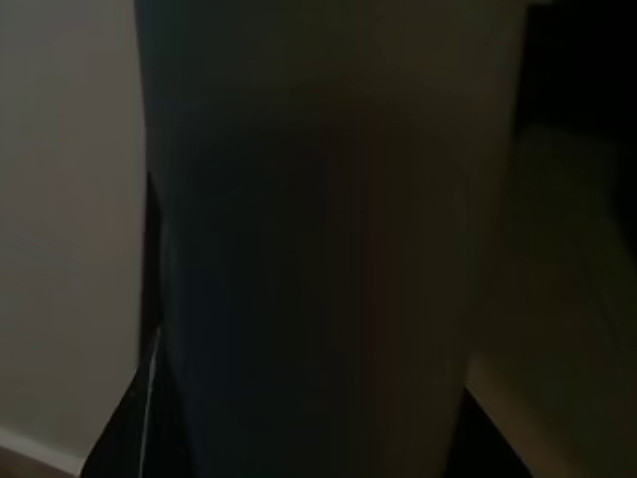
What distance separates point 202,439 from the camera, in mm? 69 millimetres.
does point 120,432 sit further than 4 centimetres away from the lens Yes.
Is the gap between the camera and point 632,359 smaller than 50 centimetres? No.
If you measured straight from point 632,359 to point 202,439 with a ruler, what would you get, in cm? About 81.3 centimetres apart.
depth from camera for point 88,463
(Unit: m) About 0.071 metres.
